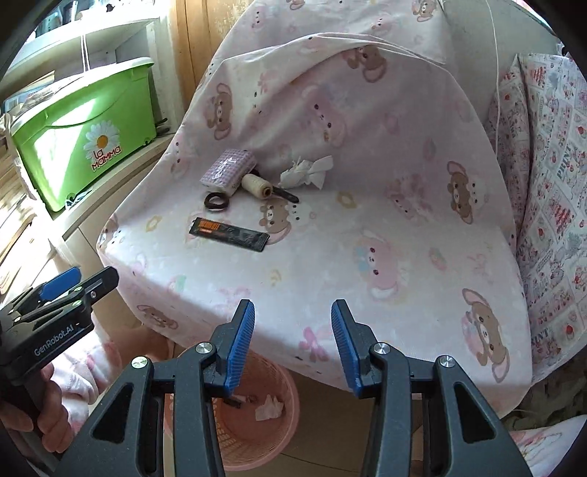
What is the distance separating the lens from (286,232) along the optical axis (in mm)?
243

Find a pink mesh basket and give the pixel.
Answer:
(249,440)

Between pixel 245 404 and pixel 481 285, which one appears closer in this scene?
pixel 481 285

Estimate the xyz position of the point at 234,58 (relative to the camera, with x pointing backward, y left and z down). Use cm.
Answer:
(-25.0, 9.0, -29.3)

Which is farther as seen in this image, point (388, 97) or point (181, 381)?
point (388, 97)

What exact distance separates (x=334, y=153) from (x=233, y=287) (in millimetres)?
205

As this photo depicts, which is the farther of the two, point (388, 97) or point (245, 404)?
point (245, 404)

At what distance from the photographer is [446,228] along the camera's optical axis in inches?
9.33

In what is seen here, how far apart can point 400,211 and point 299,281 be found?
165 millimetres

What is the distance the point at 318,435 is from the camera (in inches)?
15.19

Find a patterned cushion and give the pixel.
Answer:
[550, 183]

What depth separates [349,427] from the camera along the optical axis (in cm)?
39.4

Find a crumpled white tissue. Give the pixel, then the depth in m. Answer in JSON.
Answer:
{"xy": [303, 173], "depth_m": 0.291}

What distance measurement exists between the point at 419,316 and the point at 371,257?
7.6cm

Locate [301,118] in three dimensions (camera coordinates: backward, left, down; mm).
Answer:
(-257, -11, -166)

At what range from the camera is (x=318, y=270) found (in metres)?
0.205

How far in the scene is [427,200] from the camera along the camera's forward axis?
270 millimetres

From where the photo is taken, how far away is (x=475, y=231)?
0.754ft

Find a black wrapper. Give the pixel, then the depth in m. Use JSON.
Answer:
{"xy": [229, 235], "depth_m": 0.236}

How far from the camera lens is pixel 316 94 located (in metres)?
0.228

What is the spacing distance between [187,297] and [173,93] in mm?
626
